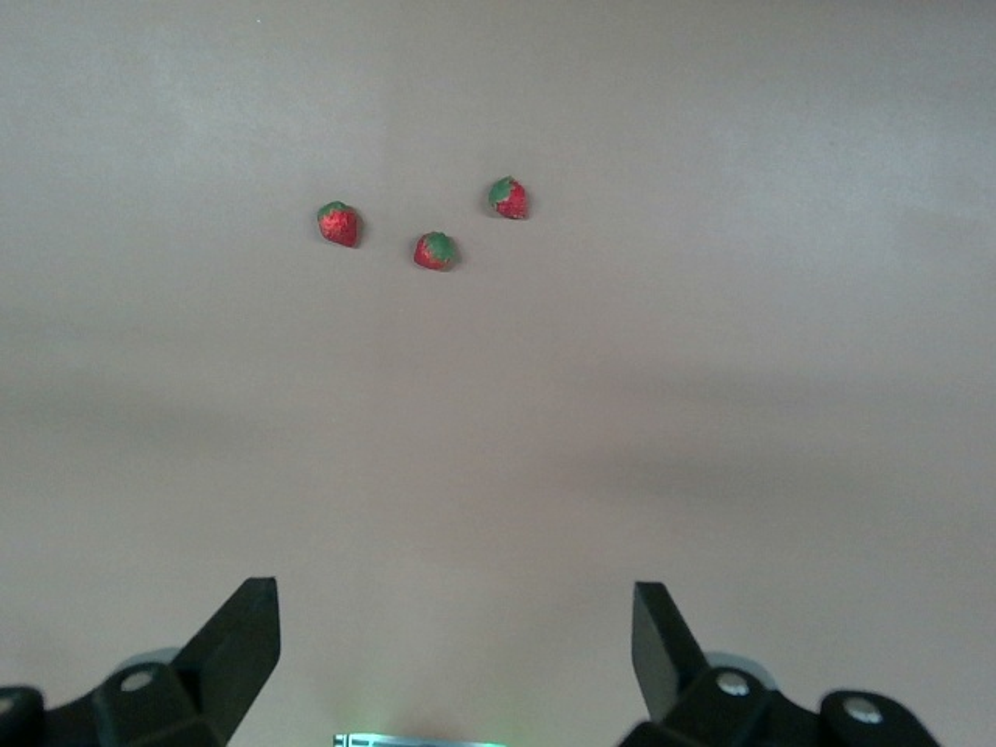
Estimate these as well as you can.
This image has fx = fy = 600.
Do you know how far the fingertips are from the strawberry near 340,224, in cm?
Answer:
41.8 centimeters
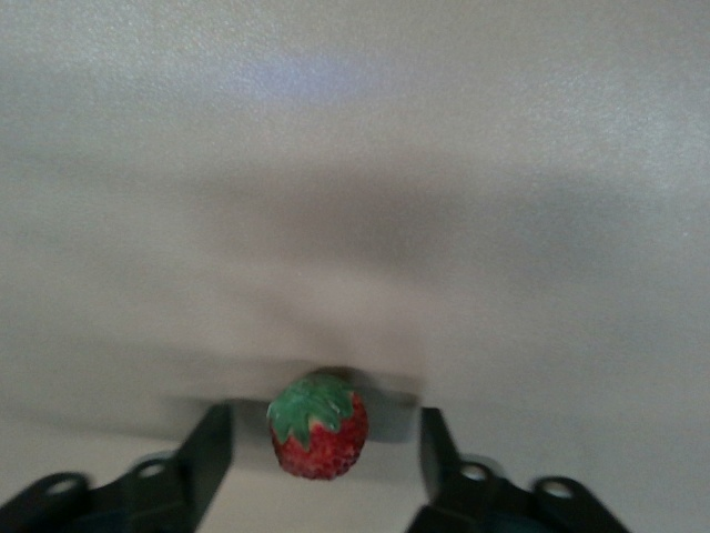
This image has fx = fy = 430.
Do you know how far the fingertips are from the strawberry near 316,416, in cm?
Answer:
3.9 centimeters
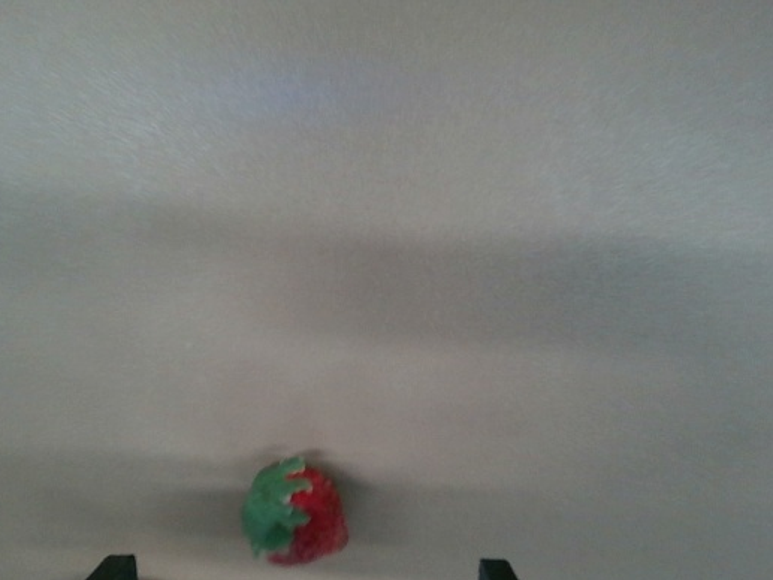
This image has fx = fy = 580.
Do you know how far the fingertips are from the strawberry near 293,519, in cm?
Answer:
1.7 centimeters
